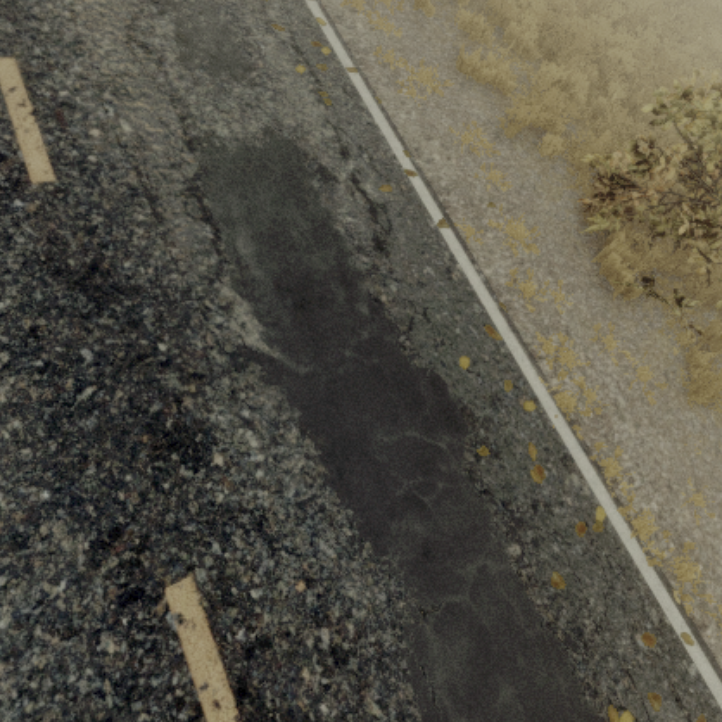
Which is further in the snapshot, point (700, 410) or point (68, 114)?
point (700, 410)

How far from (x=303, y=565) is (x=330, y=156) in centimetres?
421

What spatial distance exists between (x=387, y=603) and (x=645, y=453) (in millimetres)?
3375

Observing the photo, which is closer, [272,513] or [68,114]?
[272,513]

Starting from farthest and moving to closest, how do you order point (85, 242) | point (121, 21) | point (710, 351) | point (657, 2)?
point (657, 2) > point (710, 351) > point (121, 21) > point (85, 242)

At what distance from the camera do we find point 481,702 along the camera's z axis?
13.6ft

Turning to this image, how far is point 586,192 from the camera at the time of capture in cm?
743

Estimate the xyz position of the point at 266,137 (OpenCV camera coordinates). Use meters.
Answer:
(-0.98, -2.42, 5.95)

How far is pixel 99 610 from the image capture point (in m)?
3.85

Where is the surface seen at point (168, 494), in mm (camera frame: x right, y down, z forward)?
(-1319, 921, 4215)

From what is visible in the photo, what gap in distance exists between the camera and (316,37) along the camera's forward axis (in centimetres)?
700

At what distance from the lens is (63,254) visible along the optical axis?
15.6 ft

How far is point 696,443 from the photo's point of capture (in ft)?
19.9

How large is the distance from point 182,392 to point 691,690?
16.3ft

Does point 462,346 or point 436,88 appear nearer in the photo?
point 462,346

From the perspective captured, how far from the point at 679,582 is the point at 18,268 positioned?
6.46 metres

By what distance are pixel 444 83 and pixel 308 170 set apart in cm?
307

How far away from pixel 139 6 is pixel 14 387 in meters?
4.55

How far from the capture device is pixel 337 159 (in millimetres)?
6124

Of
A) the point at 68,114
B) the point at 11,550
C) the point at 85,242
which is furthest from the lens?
the point at 68,114

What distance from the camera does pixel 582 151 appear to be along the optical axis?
7301mm

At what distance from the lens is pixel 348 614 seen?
4.18 m

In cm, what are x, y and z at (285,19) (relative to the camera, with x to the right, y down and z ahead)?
(-93, -439, 695)
